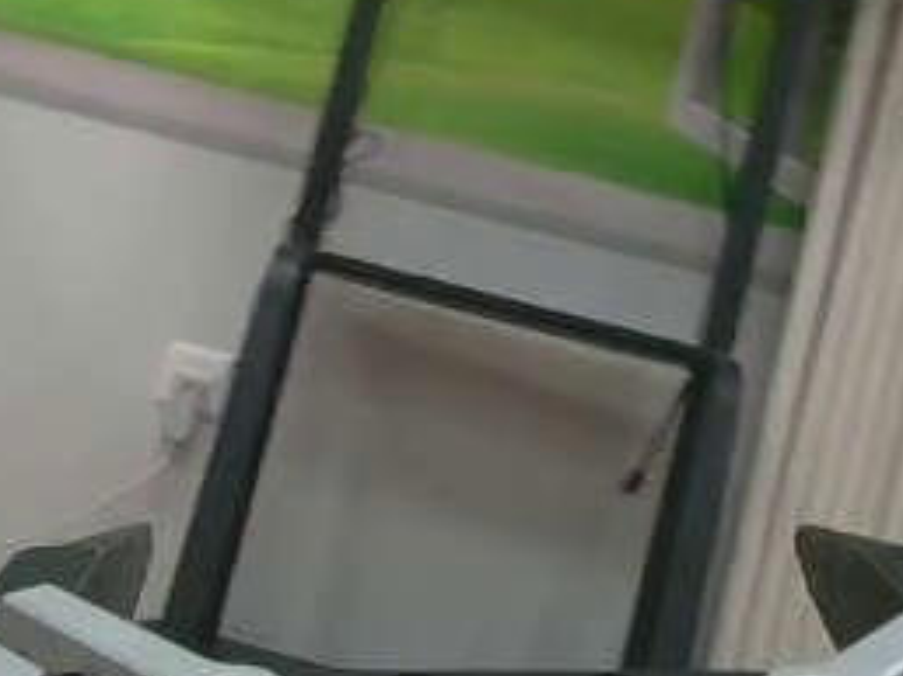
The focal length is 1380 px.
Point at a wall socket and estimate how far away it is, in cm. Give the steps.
Position in the image: (197, 376)
Edge pixels: (177, 447), (201, 349)
Size in pixels = √((201 - 177)² + (447 - 349)²) = 101 px
True size ≈ 13.0 cm
Distance = focal length · true size / size in pixels = 1380 · 13.0 / 101 = 177.6 cm
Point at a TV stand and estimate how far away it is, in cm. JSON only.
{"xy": [673, 586], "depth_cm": 149.2}
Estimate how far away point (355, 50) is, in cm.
169.1
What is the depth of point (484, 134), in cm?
181.2
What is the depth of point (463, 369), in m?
1.797
